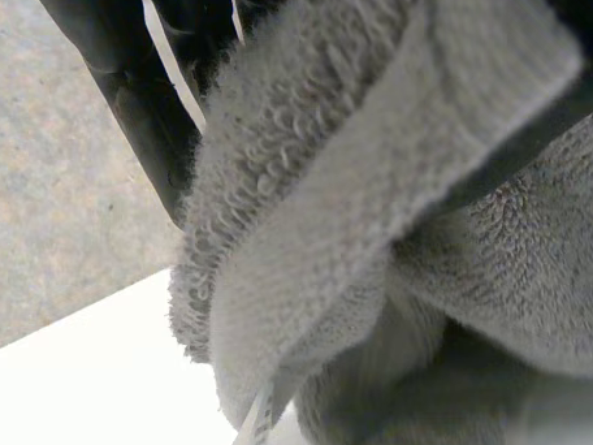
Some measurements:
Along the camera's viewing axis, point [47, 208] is 0.626 meters out.
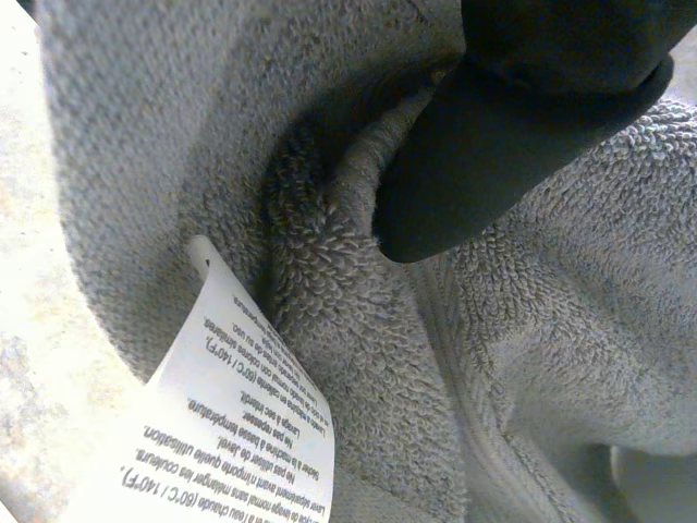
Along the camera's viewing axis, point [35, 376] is 0.605 meters out.
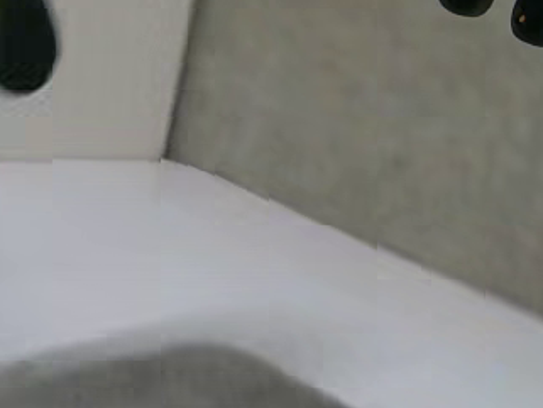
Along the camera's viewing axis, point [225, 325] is 0.513 meters out.
